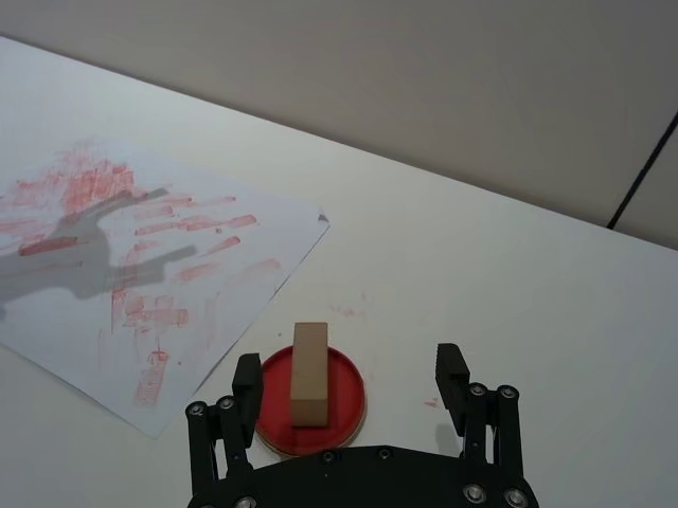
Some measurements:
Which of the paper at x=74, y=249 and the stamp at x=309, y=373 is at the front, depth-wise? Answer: Going with the stamp.
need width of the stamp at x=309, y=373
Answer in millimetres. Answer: My estimate is 18 mm.
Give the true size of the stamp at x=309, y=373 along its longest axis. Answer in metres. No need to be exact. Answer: I'd say 0.05 m.
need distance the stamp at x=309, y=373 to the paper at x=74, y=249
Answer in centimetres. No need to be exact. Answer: 23 cm
